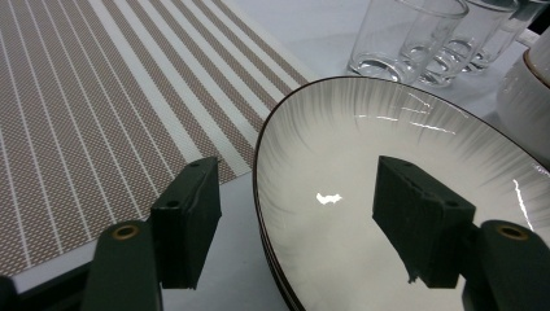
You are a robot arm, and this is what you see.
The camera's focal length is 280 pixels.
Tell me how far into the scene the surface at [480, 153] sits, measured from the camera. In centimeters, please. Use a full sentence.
The distance from the camera to the surface at [480, 153] is 18.7 centimeters.
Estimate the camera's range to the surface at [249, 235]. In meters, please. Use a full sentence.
From the lens, the surface at [249, 235] is about 0.160 meters away.
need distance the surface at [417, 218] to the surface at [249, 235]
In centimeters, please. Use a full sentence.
A string stretched from the surface at [417, 218] to the surface at [249, 235] would measure 10.2 centimeters.
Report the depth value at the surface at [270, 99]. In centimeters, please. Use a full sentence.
The range from the camera to the surface at [270, 99] is 23.8 centimeters.
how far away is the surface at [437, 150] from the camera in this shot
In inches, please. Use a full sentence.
From the lens, the surface at [437, 150] is about 8.0 inches away.
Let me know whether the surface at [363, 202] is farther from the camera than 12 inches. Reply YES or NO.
NO
